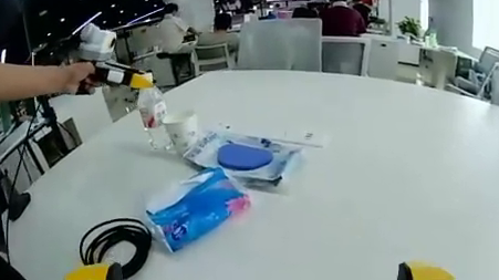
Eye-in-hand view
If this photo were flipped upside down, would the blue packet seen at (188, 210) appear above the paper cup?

yes

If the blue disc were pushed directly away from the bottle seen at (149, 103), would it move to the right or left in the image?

right

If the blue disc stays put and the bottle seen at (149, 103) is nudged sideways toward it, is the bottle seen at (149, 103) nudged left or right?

right

